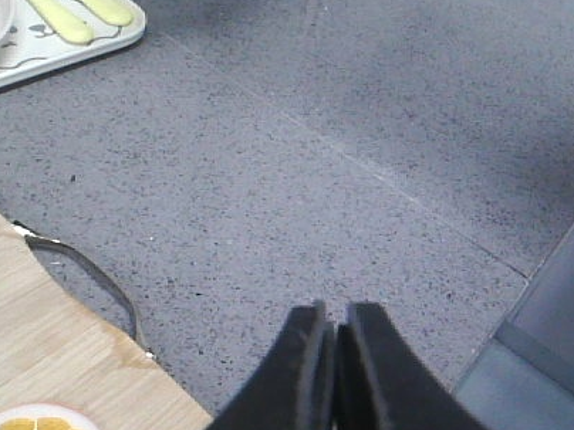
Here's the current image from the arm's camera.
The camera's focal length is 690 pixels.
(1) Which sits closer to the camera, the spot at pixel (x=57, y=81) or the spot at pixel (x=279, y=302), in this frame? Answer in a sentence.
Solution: Comparing the spot at pixel (x=57, y=81) with the spot at pixel (x=279, y=302), the nearer to the camera is the spot at pixel (x=279, y=302).
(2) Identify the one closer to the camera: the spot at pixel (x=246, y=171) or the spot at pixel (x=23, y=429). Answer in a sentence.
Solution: Between the spot at pixel (x=23, y=429) and the spot at pixel (x=246, y=171), the nearer to the camera turns out to be the spot at pixel (x=23, y=429).
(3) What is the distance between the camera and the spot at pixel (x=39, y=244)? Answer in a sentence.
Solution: The picture puts the spot at pixel (x=39, y=244) at a depth of 37.6 centimeters.
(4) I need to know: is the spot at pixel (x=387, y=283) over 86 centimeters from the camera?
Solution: No.
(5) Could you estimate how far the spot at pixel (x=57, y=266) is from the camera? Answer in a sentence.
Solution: Along the camera's viewing axis, the spot at pixel (x=57, y=266) is 37.1 centimeters out.
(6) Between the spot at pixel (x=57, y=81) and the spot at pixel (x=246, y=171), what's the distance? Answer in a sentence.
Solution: The distance of the spot at pixel (x=57, y=81) from the spot at pixel (x=246, y=171) is about 14.6 centimeters.
